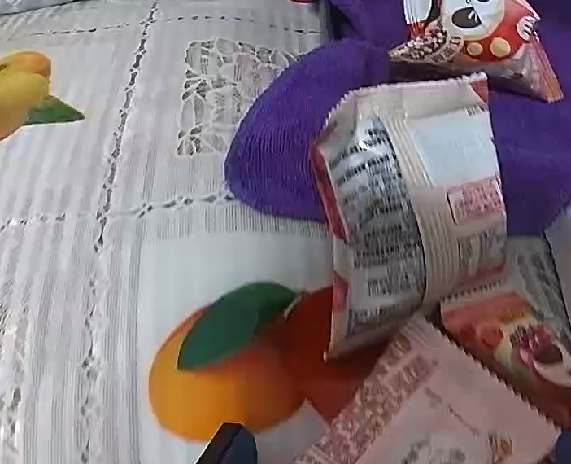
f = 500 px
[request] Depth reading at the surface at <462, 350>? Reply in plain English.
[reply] Depth: 5.3in.
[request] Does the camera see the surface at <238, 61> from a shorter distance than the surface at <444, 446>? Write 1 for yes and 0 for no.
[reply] 0
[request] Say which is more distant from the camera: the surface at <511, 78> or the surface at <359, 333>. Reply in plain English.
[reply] I'd go with the surface at <511, 78>.
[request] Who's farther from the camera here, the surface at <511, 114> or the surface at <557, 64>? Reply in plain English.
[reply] The surface at <557, 64>, by depth.
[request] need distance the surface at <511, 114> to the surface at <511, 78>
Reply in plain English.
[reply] About 0.7in apart.
